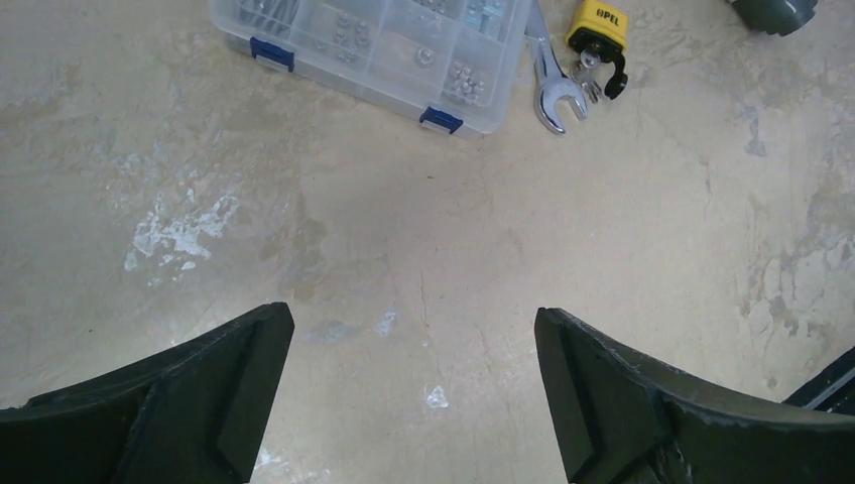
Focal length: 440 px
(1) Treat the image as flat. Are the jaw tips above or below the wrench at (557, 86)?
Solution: In the image, the jaw tips are below the wrench at (557, 86).
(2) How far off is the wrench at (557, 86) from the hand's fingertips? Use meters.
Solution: I'd put it at 0.299 m.
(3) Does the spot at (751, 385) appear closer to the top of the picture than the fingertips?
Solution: No.
